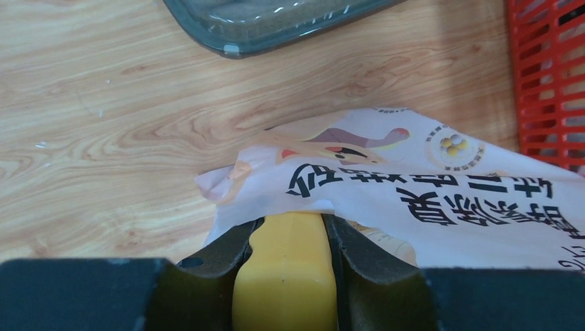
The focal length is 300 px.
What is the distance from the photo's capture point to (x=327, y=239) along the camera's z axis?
0.10 m

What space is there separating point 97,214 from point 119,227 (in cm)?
2.6

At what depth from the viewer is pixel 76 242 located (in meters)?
0.31

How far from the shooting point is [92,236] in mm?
313

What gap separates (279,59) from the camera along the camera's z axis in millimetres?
319

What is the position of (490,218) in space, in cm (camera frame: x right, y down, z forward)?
(8.7, 2.3, 13.4)

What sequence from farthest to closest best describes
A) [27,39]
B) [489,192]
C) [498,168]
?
1. [27,39]
2. [498,168]
3. [489,192]

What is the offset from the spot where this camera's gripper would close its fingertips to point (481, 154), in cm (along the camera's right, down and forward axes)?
(12.0, -2.7, 4.2)

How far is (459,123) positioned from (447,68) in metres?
0.06

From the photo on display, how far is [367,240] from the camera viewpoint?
0.304 ft

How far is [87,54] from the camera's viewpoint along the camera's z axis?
302mm

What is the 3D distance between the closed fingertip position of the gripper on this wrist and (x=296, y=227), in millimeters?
49

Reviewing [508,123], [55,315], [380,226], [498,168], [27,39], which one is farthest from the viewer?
[508,123]

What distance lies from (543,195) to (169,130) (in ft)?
1.02

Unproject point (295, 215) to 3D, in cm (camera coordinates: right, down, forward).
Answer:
(-0.1, 1.8, 11.3)

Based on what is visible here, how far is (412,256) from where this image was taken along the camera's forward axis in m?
0.10

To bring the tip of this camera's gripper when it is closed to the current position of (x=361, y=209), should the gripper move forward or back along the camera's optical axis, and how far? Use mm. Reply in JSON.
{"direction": "back", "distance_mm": 26}

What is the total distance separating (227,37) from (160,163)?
15.2cm

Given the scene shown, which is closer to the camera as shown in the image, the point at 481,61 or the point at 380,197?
the point at 380,197

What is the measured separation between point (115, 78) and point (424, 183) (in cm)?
31.5

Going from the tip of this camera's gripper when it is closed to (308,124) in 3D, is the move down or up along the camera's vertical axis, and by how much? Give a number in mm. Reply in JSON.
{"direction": "up", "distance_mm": 62}

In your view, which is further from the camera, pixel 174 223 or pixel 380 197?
pixel 174 223

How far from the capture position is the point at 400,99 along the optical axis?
334 millimetres

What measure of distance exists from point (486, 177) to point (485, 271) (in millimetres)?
144

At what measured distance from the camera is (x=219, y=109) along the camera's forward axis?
317 millimetres

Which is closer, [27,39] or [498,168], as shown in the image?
[498,168]

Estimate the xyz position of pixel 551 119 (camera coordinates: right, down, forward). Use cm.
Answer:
(25.4, -4.9, 29.5)
